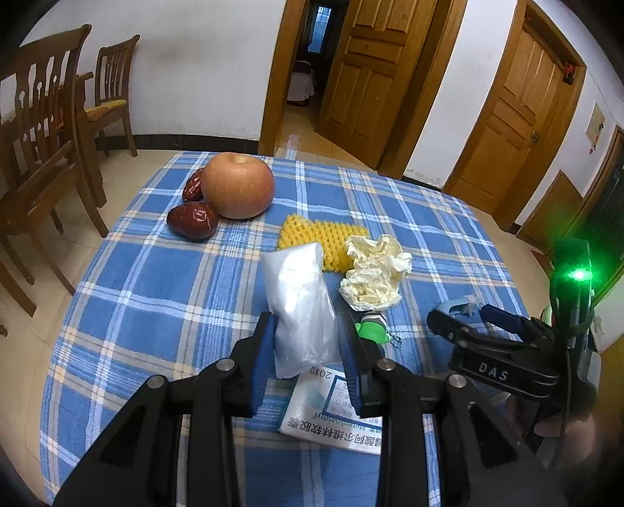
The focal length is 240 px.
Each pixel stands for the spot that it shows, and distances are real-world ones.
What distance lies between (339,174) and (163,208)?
0.251 m

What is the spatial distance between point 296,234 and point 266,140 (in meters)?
1.410

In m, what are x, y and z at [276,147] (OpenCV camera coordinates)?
(-0.229, -0.769, 1.535)

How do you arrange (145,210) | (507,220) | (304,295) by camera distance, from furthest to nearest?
1. (507,220)
2. (145,210)
3. (304,295)

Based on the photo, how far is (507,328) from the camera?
6.87 inches

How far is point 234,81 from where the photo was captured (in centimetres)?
108.3

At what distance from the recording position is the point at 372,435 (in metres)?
0.112

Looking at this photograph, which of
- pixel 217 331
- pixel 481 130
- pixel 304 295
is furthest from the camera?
pixel 481 130

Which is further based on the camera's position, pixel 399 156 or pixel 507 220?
pixel 507 220

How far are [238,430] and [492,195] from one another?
2.488 m

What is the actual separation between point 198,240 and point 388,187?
29.0 centimetres

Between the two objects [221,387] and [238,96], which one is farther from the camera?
[238,96]

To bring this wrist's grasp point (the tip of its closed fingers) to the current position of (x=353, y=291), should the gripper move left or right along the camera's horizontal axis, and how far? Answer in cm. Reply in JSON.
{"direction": "right", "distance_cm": 3.2}

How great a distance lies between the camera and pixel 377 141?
1.607 m

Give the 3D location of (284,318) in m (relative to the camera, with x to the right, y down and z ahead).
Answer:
(-0.012, 0.030, 0.117)

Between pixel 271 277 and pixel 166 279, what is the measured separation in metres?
0.111

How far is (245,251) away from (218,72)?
1444mm

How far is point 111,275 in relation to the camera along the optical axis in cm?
16.2

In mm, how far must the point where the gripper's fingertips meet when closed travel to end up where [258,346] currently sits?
47

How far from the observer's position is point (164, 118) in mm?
1205

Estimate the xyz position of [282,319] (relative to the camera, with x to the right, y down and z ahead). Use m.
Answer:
(-0.013, 0.030, 0.117)

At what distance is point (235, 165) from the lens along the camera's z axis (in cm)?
20.3

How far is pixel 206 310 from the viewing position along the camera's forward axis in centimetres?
16.8

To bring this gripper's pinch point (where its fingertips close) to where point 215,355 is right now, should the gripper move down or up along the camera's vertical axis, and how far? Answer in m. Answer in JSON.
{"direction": "down", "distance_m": 0.033}

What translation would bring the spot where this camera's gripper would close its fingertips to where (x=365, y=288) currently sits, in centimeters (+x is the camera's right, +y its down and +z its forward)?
(4.0, -1.3, 3.8)

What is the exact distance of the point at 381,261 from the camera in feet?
0.573
